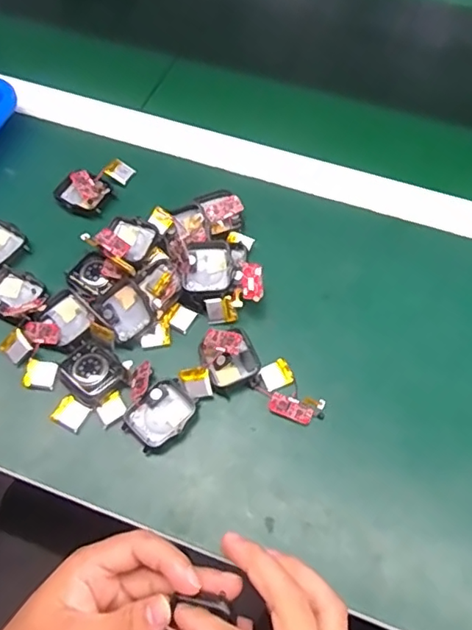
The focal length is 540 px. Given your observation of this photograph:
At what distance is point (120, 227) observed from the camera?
0.440m

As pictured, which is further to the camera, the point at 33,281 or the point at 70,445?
the point at 33,281

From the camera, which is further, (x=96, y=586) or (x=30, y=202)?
(x=30, y=202)

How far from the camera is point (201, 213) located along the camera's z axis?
0.440 m

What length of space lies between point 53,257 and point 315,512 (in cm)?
27.8

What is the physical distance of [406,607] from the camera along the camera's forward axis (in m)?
0.322

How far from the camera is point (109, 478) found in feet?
1.184

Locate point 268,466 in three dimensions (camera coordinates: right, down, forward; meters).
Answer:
(0.022, 0.101, 0.365)

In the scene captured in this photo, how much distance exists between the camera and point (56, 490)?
1.184ft

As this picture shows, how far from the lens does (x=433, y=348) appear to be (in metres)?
0.398

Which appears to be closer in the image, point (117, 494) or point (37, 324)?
point (117, 494)

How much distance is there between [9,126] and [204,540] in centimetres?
40.7

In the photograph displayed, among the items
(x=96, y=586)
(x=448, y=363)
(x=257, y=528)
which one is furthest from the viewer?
(x=448, y=363)

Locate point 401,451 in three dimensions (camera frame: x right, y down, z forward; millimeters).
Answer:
(113, 92, 365)

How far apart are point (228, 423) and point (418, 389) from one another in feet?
0.452

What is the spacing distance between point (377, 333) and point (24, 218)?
0.305 metres

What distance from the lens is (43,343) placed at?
401 mm

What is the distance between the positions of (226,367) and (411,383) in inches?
5.26

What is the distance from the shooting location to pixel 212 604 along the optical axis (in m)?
0.292

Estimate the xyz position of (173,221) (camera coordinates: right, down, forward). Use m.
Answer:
(-0.050, -0.075, 0.439)

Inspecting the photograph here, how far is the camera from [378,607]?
1.062ft

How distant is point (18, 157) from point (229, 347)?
0.283 meters

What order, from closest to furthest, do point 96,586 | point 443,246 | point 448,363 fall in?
point 96,586, point 448,363, point 443,246
